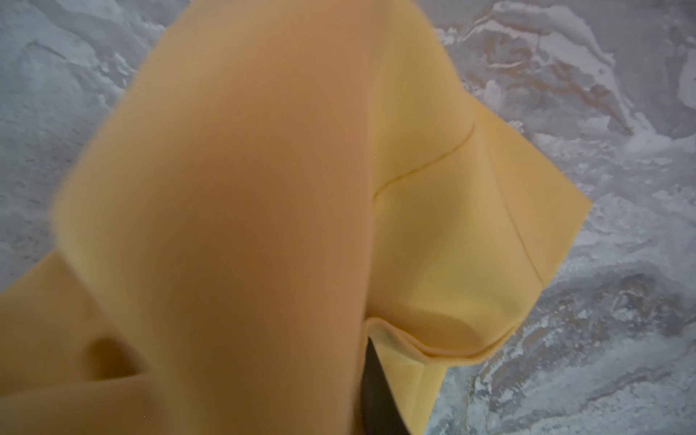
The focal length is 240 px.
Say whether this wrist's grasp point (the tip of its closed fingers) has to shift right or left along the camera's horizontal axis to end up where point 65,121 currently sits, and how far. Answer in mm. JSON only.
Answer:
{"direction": "left", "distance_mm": 109}

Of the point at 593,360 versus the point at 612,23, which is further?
the point at 593,360

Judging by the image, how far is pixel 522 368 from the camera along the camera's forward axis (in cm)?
13.0

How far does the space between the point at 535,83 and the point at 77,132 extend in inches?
7.38

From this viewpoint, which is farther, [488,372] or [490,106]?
[488,372]

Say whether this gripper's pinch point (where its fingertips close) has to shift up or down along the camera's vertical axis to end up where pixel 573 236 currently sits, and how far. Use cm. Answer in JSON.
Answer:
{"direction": "up", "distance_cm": 3.9}

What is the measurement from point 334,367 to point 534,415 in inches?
5.41

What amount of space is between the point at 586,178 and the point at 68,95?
0.220 m

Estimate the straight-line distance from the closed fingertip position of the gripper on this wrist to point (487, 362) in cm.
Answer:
8.3

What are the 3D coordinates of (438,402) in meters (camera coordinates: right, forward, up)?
(0.047, 0.130, -0.095)

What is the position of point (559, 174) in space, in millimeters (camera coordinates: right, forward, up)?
(95, 110, 16)

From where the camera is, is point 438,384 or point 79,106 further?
point 438,384

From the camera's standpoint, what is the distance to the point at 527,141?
0.107m

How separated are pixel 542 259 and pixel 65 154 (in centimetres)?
20.8

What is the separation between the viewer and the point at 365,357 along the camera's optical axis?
80 millimetres

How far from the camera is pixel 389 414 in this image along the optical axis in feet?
0.198

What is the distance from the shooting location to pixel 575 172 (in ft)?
0.369

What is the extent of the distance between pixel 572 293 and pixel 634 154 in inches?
2.65

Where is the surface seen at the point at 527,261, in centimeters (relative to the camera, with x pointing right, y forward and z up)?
(8.2, 11.2, -2.1)

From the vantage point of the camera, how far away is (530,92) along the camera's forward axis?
0.343 feet

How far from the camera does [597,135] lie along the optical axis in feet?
0.361

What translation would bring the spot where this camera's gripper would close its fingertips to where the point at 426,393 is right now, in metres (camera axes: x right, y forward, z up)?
(0.040, 0.029, -0.035)

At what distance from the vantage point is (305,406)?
0.240ft

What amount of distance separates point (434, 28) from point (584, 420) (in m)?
0.210

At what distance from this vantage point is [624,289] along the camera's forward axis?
0.125 meters
